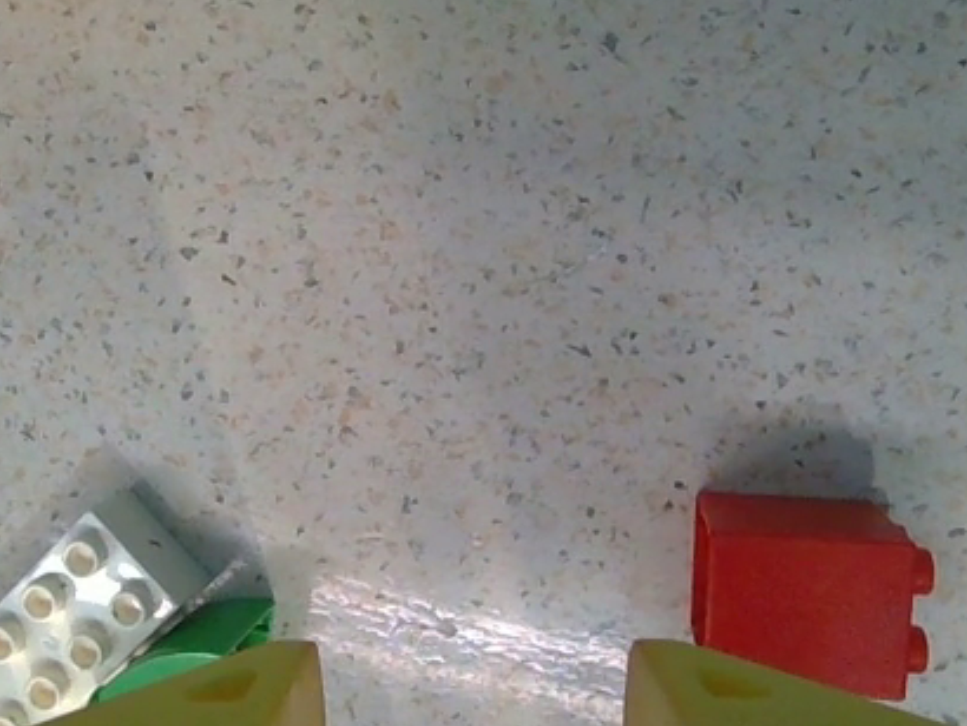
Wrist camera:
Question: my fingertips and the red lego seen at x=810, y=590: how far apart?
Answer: About 10.8 cm

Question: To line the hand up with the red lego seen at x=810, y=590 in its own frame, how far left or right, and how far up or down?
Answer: Right: 6.6 cm; down: 4.9 cm

